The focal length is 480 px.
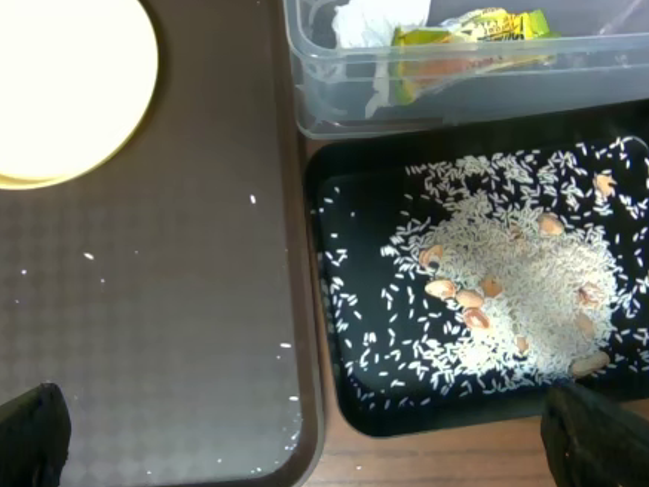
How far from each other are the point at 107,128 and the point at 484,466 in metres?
0.36

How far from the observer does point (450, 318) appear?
1.101ft

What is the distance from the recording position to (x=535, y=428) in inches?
12.80

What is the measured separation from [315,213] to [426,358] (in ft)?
0.41

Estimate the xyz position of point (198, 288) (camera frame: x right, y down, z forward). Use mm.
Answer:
(-89, 32, 332)

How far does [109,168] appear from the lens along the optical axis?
1.142 feet

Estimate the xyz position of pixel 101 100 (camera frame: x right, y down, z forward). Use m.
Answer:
(-0.170, -0.109, 0.357)

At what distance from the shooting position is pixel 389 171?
0.35 metres

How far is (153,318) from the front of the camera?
1.073ft

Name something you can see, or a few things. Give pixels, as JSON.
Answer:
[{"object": "clear tub", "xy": [523, 94]}]

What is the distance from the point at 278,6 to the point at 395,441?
33.2cm

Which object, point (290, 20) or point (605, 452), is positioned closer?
point (605, 452)

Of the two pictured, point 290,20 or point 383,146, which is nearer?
point 290,20

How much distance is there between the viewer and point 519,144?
1.170 ft

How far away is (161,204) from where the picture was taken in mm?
344

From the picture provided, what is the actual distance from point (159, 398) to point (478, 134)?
28.3 centimetres

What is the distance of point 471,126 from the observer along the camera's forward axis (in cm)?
33.4

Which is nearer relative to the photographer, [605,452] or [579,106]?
[605,452]
